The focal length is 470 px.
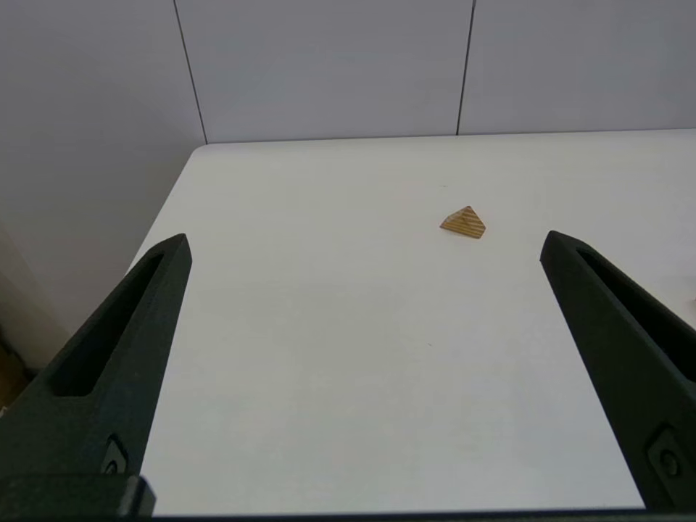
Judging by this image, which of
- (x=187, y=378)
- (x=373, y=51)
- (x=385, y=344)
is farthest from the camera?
(x=373, y=51)

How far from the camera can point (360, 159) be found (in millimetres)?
678

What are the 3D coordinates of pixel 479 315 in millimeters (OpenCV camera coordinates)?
(123, 51, 440)

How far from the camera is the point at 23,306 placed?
37.75 inches

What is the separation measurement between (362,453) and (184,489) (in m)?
0.13

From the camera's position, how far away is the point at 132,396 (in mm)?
81

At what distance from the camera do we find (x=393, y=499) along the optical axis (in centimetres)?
31.2

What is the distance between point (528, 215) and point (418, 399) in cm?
30.0

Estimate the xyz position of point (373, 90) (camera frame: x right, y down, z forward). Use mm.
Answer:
(37, -249, 685)

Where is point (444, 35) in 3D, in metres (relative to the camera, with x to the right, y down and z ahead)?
(0.131, -0.306, 0.638)

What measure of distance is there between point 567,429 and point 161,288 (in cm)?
34.5

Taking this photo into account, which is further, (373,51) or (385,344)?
(373,51)

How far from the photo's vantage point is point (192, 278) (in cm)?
48.6

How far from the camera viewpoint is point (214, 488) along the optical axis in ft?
1.04

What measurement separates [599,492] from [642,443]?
28.7 cm

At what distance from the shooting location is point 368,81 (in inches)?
26.64

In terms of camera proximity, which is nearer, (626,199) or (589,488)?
(589,488)

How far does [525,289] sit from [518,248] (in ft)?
0.22

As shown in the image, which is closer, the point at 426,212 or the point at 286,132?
the point at 426,212

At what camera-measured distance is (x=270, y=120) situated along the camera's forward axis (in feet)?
2.33

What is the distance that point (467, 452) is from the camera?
33.6 cm

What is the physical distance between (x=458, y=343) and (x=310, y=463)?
0.17 metres

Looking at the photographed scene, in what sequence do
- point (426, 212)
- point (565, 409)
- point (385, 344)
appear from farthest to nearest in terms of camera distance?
point (426, 212) > point (385, 344) > point (565, 409)
